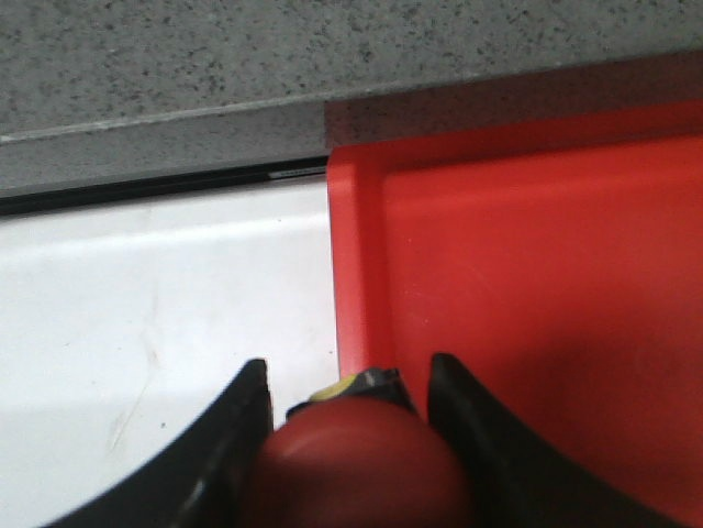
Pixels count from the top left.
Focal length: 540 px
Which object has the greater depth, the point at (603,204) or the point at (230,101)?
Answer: The point at (603,204).
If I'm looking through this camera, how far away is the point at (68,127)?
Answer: 21.0cm.
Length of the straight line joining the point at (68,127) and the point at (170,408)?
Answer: 14.0cm.
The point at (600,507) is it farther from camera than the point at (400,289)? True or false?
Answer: False.
